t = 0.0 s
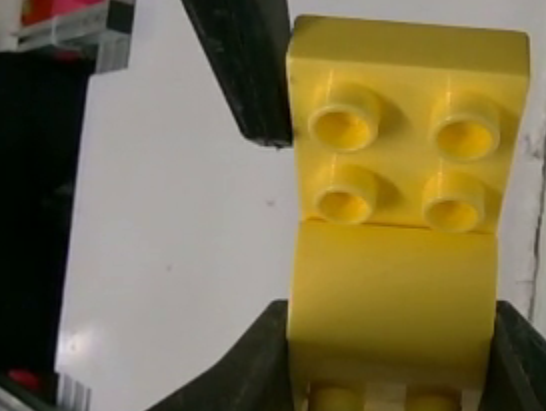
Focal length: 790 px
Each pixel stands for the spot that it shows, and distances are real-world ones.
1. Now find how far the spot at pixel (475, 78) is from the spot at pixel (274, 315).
2 inches
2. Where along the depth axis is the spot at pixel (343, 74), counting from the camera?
4 inches
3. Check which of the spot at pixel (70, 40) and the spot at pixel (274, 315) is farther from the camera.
the spot at pixel (70, 40)
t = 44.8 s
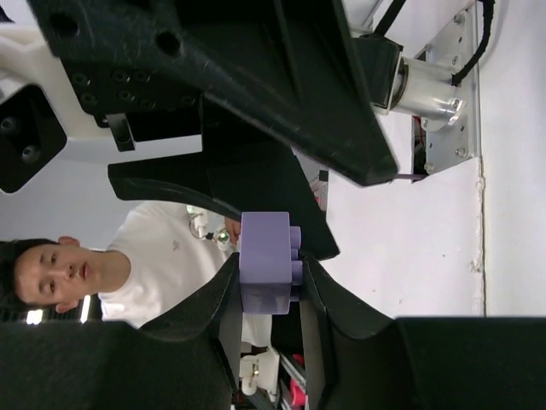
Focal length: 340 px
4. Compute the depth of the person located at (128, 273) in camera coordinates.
39 inches
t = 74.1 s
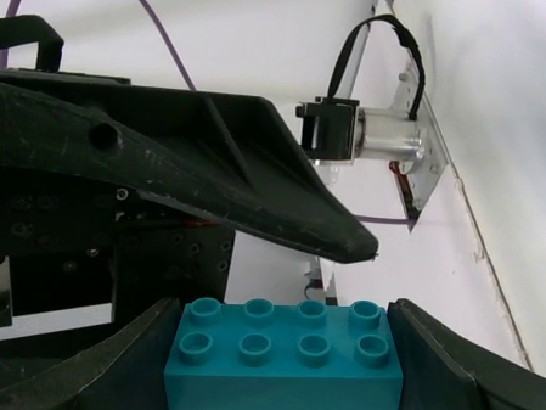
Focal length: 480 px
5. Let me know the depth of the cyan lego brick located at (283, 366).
5 inches
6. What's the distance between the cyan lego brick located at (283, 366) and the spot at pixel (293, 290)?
55 inches
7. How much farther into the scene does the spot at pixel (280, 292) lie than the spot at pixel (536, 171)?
44 inches
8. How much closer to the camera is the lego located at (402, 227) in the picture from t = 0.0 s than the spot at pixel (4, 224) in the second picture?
75 inches
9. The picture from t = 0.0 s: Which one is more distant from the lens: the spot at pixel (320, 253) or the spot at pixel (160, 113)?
the spot at pixel (160, 113)
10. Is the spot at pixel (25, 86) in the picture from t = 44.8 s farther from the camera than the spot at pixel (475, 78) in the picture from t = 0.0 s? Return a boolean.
true
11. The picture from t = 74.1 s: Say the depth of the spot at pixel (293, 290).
59 inches
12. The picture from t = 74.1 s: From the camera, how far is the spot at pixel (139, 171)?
5 inches
